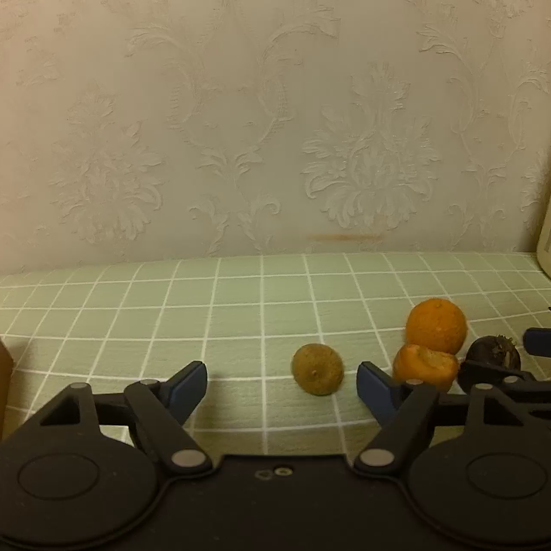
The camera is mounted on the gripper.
### Would denying that the small round yellow-brown fruit at column 316, row 364 is to the right of the small orange fruit at column 436, row 324 be a mistake?
1. yes
2. no
2

### When the small round yellow-brown fruit at column 316, row 364 is pulled away from the small orange fruit at column 436, row 324, which side of the small round yellow-brown fruit at column 316, row 364 goes last, left or right?
1. left
2. right
2

